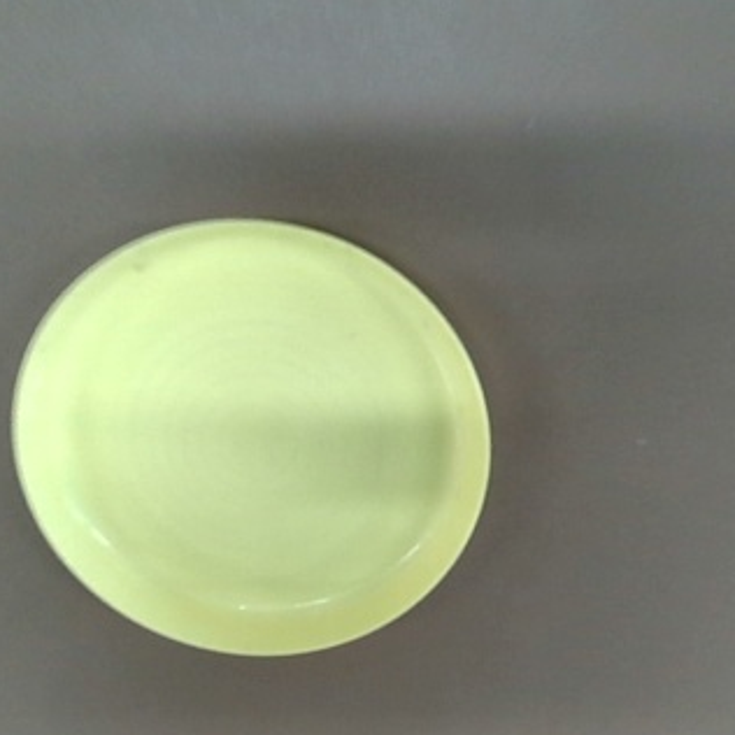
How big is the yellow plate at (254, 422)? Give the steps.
Physical size ≈ 18.7 cm
Edges: (15, 438), (487, 438)
Apparent size = 487 - 15 = 472 px
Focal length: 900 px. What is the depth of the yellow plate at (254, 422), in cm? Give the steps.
Depth = focal length · physical size / apparent size = 900 · 18.7 / 472 = 35.7 cm
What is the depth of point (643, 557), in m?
0.39
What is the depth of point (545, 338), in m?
0.35
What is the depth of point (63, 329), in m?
0.34
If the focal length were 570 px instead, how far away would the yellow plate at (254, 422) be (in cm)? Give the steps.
Depth = focal length · physical size / apparent size = 570 · 18.7 / 472 = 22.6 cm
